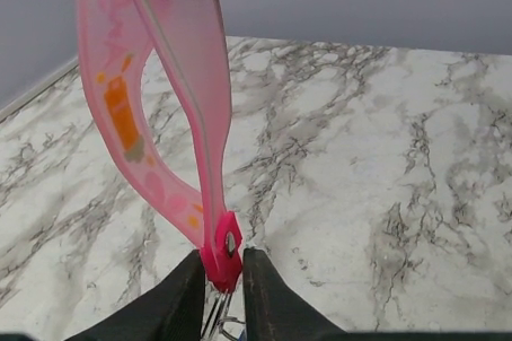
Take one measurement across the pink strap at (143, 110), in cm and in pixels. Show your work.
Actual size ≈ 3.2 cm
Opposite edges: (92, 114), (230, 104)
Apparent size = √((230 - 92)² + (114 - 104)²) = 138 px
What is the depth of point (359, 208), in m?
0.381
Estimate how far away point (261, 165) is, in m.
0.439
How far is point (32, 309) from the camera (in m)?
0.343
